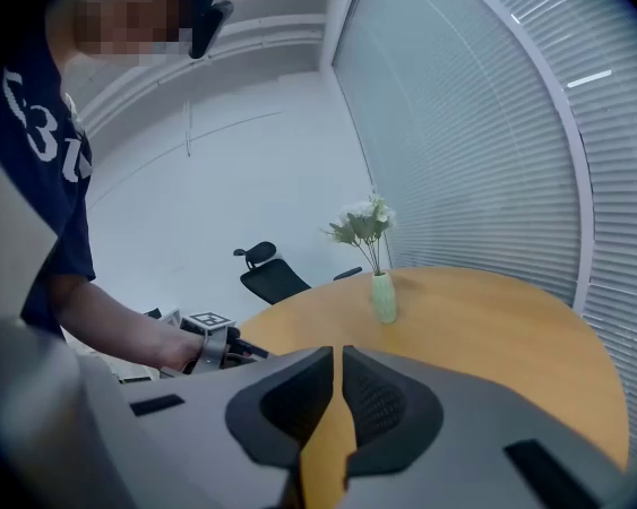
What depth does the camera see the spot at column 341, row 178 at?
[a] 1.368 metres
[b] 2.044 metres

[a] 1.368 metres

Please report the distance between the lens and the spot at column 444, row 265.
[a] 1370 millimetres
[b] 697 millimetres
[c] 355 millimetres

[b] 697 millimetres

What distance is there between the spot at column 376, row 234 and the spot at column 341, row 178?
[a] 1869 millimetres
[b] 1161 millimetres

[b] 1161 millimetres

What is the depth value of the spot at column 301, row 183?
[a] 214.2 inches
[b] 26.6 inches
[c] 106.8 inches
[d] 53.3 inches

[d] 53.3 inches

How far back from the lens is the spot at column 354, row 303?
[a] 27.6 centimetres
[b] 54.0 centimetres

[b] 54.0 centimetres

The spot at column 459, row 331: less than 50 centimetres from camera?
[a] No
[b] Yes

[b] Yes

